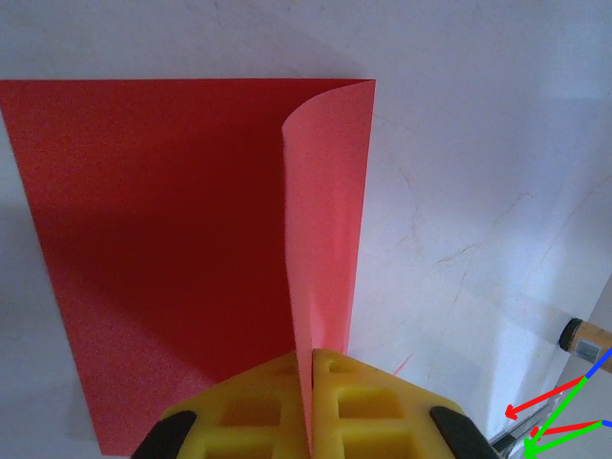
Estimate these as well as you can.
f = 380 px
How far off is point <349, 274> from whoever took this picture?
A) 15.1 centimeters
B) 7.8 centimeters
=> A
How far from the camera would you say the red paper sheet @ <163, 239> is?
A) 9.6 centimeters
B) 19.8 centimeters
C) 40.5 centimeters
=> A
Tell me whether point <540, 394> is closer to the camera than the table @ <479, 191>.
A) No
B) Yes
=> A
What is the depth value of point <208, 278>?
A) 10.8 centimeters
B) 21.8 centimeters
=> A
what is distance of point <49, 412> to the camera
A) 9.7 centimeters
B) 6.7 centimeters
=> A
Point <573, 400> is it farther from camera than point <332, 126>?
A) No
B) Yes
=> B
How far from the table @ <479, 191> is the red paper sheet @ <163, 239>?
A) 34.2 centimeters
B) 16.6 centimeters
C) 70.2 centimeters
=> B
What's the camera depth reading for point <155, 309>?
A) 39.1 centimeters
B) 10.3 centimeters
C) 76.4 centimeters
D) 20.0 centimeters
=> B
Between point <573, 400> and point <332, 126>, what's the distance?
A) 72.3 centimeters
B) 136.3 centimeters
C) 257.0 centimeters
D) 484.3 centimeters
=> A
